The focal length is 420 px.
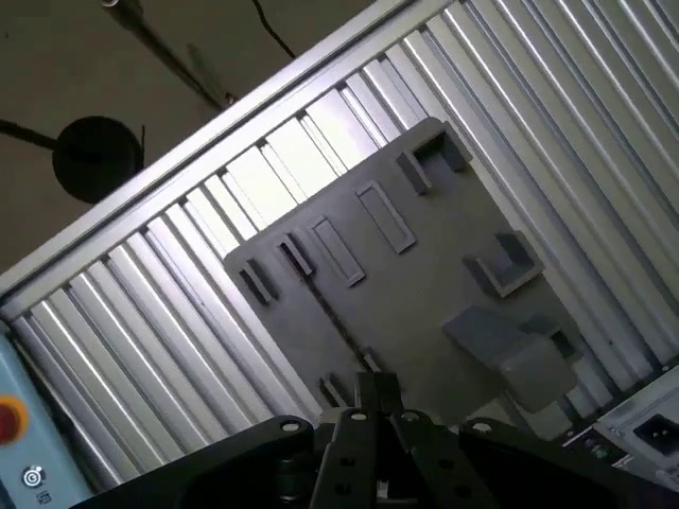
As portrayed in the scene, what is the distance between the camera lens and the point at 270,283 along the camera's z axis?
1.076ft

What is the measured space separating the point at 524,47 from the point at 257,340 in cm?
32.0

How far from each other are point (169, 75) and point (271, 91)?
966mm

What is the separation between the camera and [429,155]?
32.7 centimetres

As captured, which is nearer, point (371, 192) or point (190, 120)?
point (371, 192)

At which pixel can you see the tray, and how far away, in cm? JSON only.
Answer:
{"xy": [425, 287], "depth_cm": 33.1}

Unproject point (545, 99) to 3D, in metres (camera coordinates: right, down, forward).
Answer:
(0.165, -0.128, 0.333)

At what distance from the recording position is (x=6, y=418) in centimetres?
29.9

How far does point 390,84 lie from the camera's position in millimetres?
333

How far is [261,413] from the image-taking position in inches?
13.45

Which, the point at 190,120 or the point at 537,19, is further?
the point at 190,120

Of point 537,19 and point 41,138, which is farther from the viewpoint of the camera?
point 41,138

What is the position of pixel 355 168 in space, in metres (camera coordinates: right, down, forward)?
(0.012, -0.071, 0.328)

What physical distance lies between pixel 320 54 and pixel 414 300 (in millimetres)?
208

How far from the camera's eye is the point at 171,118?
3.712 feet

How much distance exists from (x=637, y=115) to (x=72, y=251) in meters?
0.472

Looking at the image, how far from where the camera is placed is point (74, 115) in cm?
113.5

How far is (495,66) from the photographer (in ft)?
1.090
